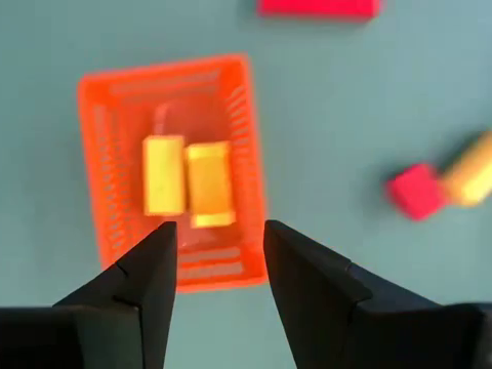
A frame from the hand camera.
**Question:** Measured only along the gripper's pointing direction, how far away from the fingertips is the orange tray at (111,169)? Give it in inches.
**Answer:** Looks like 6 inches.

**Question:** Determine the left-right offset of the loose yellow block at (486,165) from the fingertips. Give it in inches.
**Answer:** Approximately 8 inches to the right.

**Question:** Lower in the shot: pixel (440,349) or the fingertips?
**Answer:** In the shot, pixel (440,349) appears lower than the fingertips.

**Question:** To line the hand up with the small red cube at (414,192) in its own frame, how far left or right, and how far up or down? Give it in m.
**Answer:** Move the gripper 0.15 meters to the right and 0.04 meters down.

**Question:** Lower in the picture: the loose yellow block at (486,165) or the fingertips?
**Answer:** The fingertips are lower in the picture.

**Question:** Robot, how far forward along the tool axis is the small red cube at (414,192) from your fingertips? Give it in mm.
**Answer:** The small red cube at (414,192): 138 millimeters.

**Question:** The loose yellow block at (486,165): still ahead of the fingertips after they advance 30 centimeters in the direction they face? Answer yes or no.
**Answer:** No

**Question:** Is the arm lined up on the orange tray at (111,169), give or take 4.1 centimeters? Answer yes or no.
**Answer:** No

